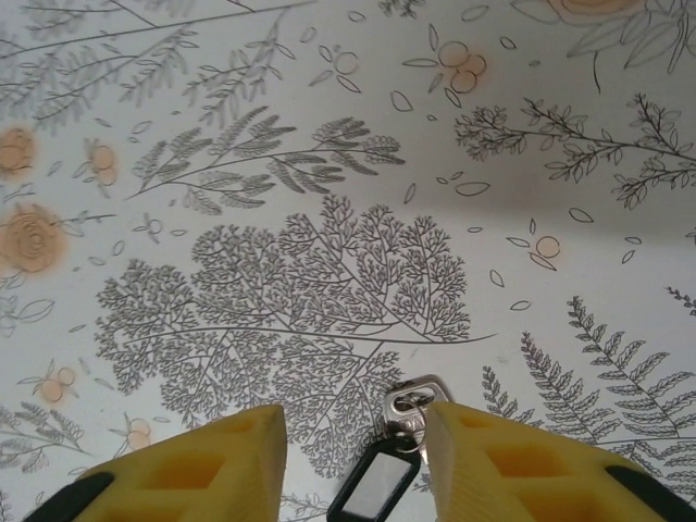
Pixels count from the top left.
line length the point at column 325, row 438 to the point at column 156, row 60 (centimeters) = 16
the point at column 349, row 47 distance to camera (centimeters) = 15
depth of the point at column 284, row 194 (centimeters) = 16
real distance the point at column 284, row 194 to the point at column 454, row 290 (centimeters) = 7
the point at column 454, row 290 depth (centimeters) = 15
